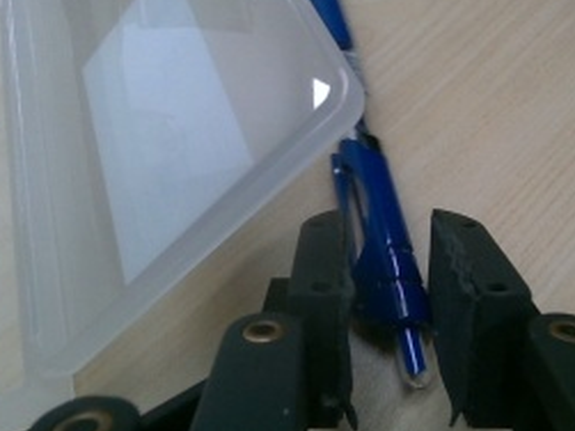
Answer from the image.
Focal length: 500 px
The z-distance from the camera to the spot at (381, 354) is 9.2 centimeters.
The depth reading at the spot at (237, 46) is 7.9 centimeters.
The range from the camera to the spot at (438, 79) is 15.0 centimeters.
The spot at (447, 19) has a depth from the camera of 16.6 centimeters.
